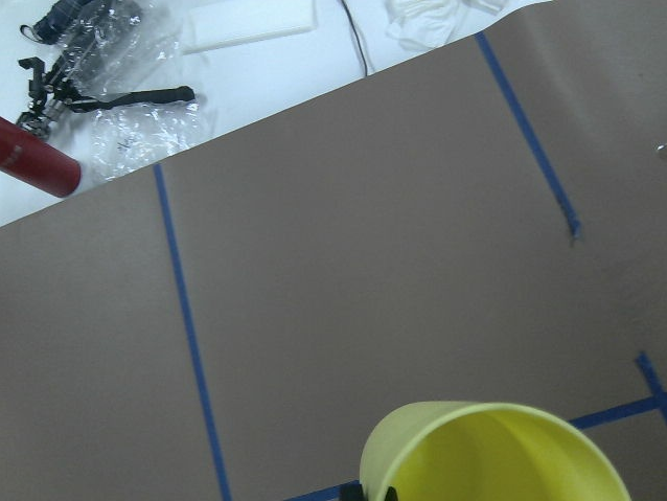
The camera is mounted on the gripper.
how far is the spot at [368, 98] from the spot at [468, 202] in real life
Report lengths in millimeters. 159
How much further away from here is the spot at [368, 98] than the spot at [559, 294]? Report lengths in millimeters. 97
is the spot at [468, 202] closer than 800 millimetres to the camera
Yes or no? yes
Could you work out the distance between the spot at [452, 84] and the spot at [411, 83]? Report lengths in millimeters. 42
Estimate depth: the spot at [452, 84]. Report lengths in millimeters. 498
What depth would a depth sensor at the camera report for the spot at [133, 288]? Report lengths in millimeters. 536
